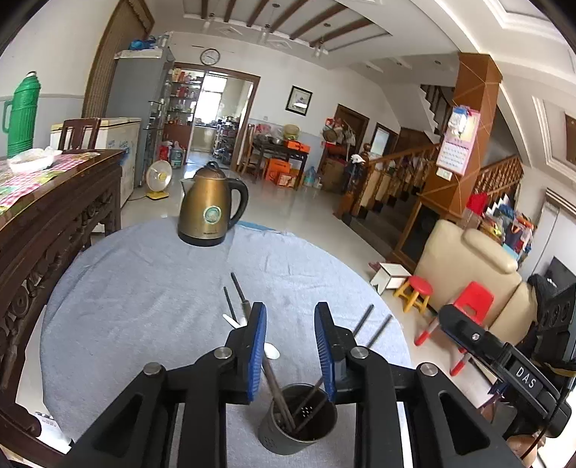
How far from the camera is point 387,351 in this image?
45.1cm

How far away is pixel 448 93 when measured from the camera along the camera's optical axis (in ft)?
11.870

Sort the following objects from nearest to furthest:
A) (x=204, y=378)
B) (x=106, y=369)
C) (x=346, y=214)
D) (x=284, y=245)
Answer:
(x=204, y=378)
(x=106, y=369)
(x=284, y=245)
(x=346, y=214)

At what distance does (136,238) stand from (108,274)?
0.180m

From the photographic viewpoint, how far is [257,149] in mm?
4327

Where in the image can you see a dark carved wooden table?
[42, 224]

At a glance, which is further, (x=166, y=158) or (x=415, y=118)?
(x=415, y=118)

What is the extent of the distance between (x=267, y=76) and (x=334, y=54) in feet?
4.554

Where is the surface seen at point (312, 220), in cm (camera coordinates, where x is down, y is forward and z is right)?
(-18.0, 305.5, 31.6)

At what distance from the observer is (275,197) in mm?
3561

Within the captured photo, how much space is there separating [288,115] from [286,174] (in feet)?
4.387

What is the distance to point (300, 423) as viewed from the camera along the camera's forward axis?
0.216 m

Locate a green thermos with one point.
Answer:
(21, 115)

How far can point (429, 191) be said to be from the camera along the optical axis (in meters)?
2.022

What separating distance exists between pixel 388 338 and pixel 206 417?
563 mm

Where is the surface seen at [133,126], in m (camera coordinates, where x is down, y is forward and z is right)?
(-1.083, 1.728, -1.498)

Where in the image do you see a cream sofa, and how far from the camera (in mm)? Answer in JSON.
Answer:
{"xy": [474, 270], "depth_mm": 1328}

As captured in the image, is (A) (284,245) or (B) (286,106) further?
(B) (286,106)

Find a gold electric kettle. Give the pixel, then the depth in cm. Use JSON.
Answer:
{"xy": [211, 211], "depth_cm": 61.6}

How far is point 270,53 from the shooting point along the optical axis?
359.6 cm

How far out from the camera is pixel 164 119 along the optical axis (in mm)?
3291

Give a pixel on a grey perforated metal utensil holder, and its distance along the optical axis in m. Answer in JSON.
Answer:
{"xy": [298, 420], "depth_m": 0.225}

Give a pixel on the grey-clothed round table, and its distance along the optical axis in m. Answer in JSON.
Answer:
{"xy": [137, 285], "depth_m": 0.423}
